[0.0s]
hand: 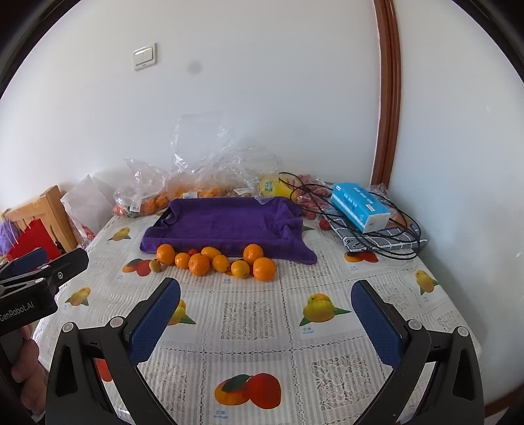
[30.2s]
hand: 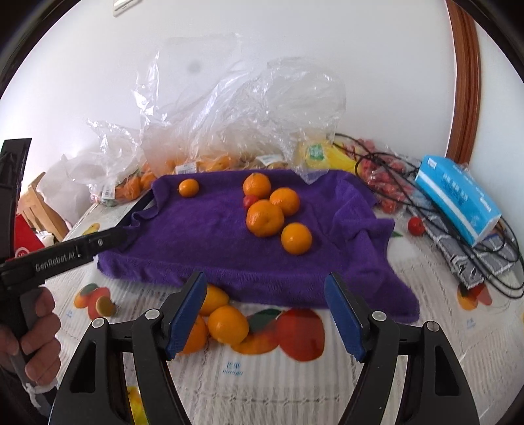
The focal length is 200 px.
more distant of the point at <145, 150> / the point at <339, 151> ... The point at <339, 151>
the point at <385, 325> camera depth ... 0.062 m
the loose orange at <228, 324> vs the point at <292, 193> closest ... The loose orange at <228, 324>
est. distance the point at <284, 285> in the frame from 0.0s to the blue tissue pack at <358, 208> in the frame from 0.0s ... 0.260 m
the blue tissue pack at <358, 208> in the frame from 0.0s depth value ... 0.445 m
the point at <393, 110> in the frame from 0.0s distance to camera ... 0.499 m
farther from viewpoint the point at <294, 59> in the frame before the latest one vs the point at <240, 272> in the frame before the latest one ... The point at <294, 59> in the frame before the latest one
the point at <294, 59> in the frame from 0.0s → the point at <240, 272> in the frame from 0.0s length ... 0.609 m
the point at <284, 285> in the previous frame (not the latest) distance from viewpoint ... 0.345 m
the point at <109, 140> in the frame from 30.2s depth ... 0.255 m
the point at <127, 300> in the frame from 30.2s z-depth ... 0.183 m
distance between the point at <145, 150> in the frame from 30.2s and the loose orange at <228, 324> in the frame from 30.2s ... 0.281 m
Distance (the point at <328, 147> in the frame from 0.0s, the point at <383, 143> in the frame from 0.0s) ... 0.205 m
